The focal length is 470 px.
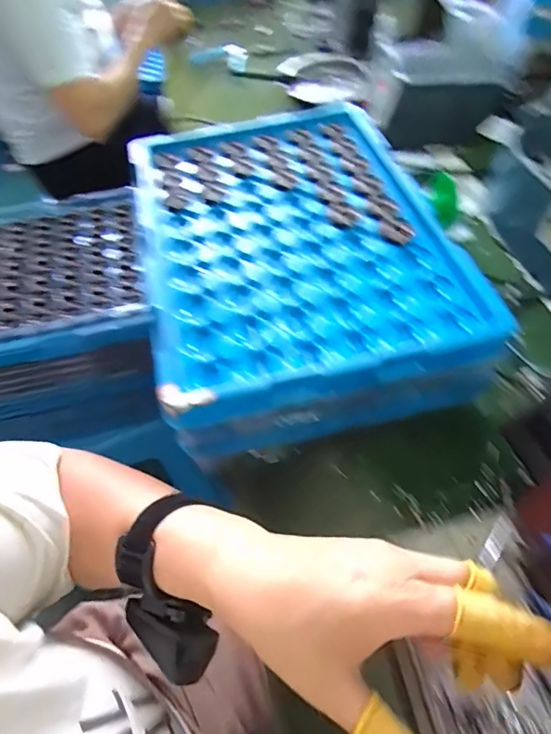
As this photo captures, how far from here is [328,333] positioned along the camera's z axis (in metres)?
0.380

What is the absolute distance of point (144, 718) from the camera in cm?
26.0

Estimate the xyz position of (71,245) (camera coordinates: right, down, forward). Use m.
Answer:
(-0.292, -0.174, 0.666)

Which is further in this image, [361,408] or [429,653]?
[361,408]

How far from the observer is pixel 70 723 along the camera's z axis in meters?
0.222

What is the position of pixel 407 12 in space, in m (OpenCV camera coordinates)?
(0.248, -0.663, 0.870)

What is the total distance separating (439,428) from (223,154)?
375 mm

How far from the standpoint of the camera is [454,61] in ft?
2.234

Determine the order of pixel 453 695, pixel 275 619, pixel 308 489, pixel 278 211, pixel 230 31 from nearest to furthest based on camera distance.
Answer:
pixel 275 619 < pixel 453 695 < pixel 308 489 < pixel 278 211 < pixel 230 31

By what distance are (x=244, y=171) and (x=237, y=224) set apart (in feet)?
0.288

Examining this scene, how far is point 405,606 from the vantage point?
0.661 ft

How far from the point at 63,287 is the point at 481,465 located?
21.30 inches

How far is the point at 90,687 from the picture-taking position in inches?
9.53

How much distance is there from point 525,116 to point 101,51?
75.7 centimetres

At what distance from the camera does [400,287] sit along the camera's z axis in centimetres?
40.7

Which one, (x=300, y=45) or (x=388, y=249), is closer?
(x=388, y=249)

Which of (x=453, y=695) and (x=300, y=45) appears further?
(x=300, y=45)

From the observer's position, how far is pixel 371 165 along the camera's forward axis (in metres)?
0.491

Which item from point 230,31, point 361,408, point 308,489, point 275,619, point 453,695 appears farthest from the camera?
point 230,31

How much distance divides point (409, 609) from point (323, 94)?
825mm

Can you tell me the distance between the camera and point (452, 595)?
0.671ft

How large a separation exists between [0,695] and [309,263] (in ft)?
1.180

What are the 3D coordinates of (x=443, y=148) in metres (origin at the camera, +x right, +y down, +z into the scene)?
(0.250, -0.325, 0.696)
